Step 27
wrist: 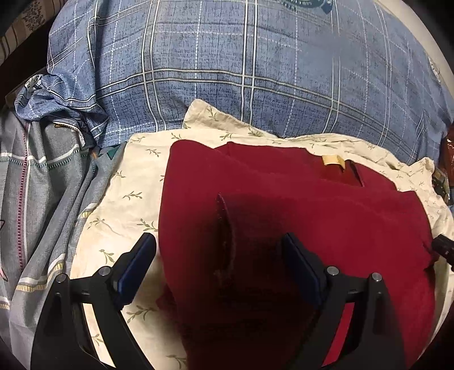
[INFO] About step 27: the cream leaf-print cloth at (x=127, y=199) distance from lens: 6.4 inches
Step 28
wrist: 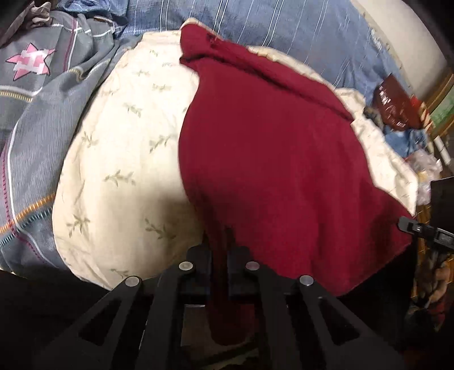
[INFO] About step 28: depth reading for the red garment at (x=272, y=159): 5.8 inches
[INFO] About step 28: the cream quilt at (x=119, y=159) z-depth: 4.8 inches
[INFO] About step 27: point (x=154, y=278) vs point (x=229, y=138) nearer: point (x=154, y=278)
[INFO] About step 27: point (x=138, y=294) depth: 4.1 inches
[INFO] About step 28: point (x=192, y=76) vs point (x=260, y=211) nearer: point (x=260, y=211)
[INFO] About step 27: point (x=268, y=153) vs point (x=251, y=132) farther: point (x=251, y=132)
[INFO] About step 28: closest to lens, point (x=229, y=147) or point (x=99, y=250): point (x=99, y=250)
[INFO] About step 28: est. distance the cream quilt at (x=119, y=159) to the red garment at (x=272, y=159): 5.1 inches
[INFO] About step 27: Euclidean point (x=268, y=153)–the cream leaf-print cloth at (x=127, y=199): 6.5 inches
